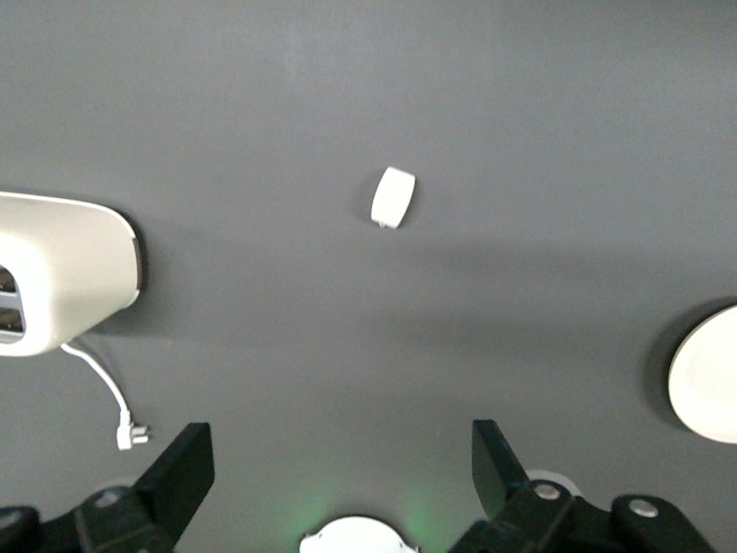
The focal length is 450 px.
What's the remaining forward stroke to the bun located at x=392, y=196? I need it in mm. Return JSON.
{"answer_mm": 334}
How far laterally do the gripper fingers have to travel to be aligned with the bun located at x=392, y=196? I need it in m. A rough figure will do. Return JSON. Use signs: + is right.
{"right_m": 0.03}
